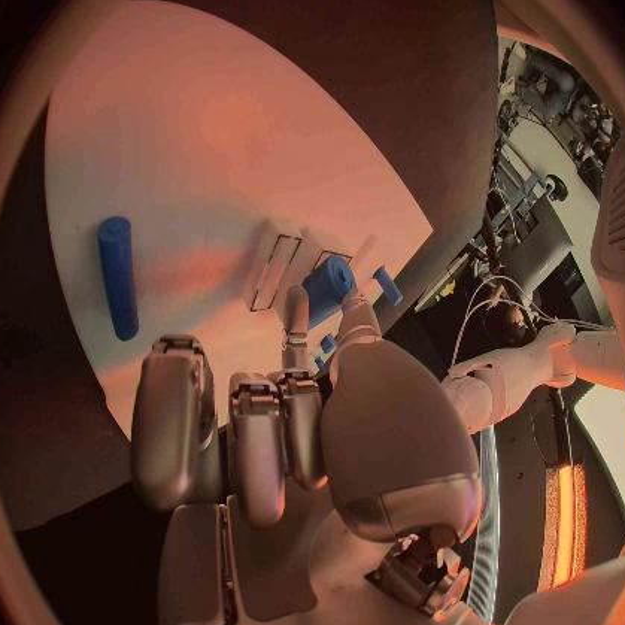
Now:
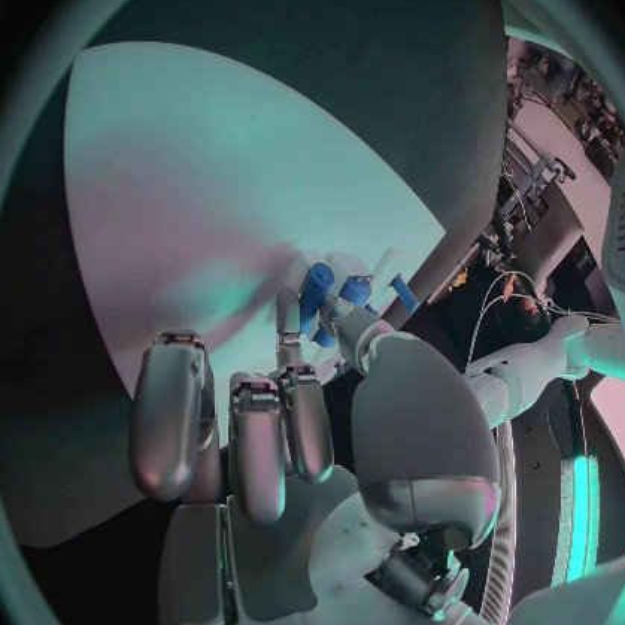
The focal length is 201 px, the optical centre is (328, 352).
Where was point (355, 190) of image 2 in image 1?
[337, 166]
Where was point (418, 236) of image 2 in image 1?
[404, 231]
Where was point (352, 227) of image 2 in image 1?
[334, 207]
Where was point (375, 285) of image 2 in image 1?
[357, 275]
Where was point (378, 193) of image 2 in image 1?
[361, 173]
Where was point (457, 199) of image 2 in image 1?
[445, 196]
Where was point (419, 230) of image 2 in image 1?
[406, 225]
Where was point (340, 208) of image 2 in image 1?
[321, 183]
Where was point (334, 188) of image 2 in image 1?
[314, 160]
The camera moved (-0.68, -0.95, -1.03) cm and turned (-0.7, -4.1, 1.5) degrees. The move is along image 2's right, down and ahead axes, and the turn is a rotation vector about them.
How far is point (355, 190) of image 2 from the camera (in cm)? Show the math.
In image 1: (337, 166)
Lens distortion: too large to triangulate
Estimated depth ≈ 10.8 cm
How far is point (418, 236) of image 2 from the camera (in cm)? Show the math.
In image 1: (404, 231)
Lens distortion: too large to triangulate
Estimated depth ≈ 21.4 cm
